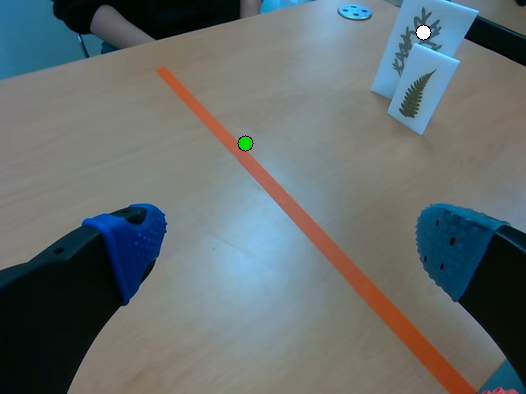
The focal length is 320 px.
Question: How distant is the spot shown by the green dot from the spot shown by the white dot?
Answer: roughly 0.288 m

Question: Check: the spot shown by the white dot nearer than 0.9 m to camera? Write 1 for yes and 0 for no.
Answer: 1

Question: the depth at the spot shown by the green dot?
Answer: roughly 0.430 m

